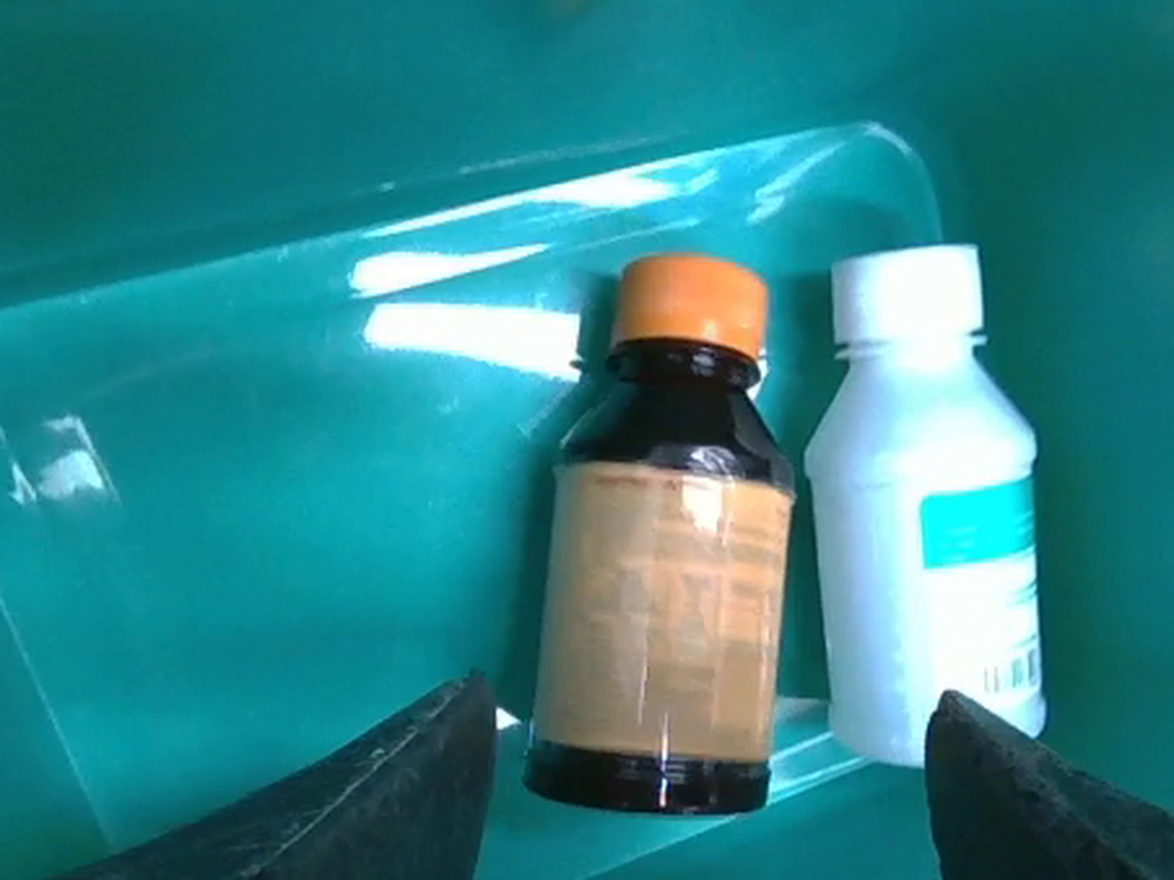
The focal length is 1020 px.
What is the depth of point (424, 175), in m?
0.18
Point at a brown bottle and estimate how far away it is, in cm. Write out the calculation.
Location: (674, 476)
Edges: (645, 809), (693, 256)
Size in pixels = √((693 - 645)² + (809 - 256)²) = 555 px
Actual size ≈ 9.6 cm
Depth = focal length × actual size / size in pixels = 1020 × 9.6 / 555 = 17.6 cm
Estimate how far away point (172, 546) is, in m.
0.19
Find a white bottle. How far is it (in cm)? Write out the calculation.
Location: (923, 455)
Edges: (813, 516), (1030, 495)
Size in pixels = √((1030 - 813)² + (516 - 495)²) = 218 px
Actual size ≈ 4.1 cm
Depth = focal length × actual size / size in pixels = 1020 × 4.1 / 218 = 19.2 cm
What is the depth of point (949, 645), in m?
0.19
